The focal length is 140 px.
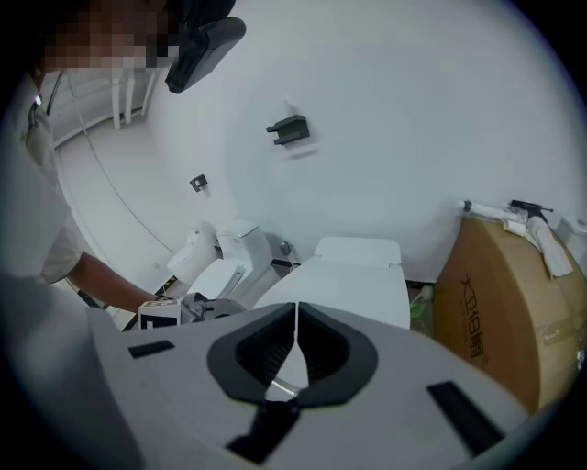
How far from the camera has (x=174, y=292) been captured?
1.514 m

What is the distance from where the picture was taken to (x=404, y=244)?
661 millimetres

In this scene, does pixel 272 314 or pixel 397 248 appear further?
pixel 397 248

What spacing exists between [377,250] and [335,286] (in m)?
0.263

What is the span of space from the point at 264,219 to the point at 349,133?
2.712 ft

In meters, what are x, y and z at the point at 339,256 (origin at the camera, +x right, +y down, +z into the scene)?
(0.189, 0.082, 0.622)

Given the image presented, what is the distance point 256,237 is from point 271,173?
0.418m

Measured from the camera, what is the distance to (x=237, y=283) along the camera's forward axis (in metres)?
0.807

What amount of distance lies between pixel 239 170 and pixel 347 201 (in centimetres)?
75.8

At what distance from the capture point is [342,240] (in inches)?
27.54

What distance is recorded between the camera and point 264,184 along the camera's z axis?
0.868 m

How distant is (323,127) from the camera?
514 millimetres

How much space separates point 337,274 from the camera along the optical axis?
55.2 centimetres

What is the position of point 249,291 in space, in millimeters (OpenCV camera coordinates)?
(-355, 383, 940)

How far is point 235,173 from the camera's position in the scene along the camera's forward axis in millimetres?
926

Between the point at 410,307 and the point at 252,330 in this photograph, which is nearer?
the point at 252,330

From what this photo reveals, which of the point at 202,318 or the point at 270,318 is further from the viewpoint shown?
the point at 202,318
